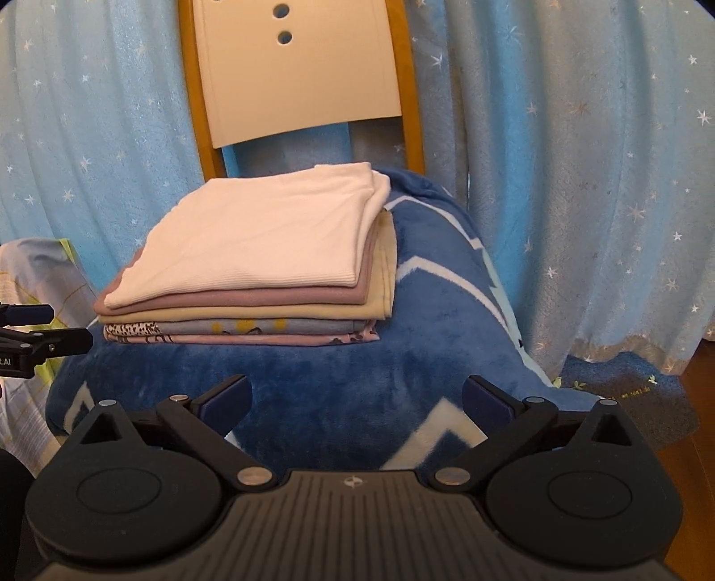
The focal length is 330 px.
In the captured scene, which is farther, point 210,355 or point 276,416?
point 210,355

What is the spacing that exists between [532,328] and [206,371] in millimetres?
533

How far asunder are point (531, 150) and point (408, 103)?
214 millimetres

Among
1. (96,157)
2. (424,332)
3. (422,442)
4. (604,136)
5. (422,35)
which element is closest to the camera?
(422,442)

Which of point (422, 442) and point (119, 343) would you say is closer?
point (422, 442)

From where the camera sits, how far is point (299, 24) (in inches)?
15.62

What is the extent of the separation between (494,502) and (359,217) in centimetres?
24.8

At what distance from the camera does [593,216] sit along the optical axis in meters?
0.38

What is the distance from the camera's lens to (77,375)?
0.23m

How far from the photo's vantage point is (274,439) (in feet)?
0.61

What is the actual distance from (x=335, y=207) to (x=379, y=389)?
16.6cm

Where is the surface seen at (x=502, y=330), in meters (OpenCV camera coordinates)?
(0.116, 0.023, 0.237)

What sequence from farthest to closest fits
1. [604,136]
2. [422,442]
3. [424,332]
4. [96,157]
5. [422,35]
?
[96,157] > [422,35] > [604,136] > [424,332] > [422,442]

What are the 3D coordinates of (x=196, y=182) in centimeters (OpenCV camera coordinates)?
(-31.6, -23.8, 57.5)

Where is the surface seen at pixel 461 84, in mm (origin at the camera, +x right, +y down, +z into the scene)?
(171, -345, 422)

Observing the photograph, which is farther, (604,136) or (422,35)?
(422,35)

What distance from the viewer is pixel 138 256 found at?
0.31 metres

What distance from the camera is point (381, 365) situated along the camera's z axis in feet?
0.69

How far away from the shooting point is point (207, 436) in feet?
0.22

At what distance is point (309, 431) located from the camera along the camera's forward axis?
0.609 ft

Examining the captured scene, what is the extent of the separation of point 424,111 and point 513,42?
20.0 cm

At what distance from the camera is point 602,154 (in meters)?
0.33

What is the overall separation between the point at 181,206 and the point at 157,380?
0.23 metres
